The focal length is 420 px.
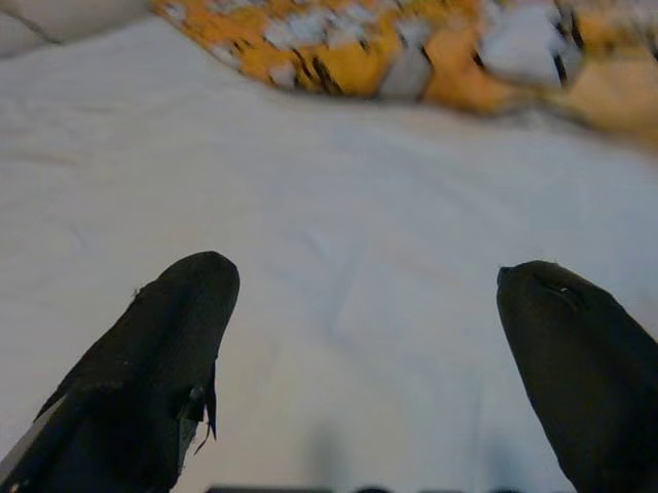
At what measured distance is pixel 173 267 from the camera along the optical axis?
0.092 meters

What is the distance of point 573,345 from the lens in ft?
0.241

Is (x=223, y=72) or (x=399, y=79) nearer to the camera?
(x=399, y=79)

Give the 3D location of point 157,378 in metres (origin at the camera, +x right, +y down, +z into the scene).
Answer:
(-0.027, 0.020, 0.063)

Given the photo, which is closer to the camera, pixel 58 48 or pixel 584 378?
pixel 584 378

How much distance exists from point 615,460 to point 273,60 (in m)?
0.649

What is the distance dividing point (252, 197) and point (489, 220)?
20.9cm

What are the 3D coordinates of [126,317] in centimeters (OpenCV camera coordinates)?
(-3.6, 1.2, 7.2)

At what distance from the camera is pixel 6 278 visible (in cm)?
35.6

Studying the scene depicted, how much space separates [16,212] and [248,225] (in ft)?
0.877

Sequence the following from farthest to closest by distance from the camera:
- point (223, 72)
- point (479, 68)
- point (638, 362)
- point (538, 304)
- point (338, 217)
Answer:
1. point (223, 72)
2. point (479, 68)
3. point (338, 217)
4. point (538, 304)
5. point (638, 362)

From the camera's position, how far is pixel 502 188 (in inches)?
13.88

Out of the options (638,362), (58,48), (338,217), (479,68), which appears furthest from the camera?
(58,48)

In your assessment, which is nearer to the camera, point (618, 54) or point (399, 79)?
point (618, 54)

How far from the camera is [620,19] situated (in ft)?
1.310

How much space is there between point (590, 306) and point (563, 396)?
17 mm

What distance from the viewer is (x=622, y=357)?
0.212 feet

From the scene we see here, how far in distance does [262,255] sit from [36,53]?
898mm

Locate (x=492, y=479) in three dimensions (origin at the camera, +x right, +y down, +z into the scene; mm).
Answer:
(78, 114, 208)

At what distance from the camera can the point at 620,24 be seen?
39.1cm

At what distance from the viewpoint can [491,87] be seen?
1.314ft

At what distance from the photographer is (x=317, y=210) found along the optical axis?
0.365 meters
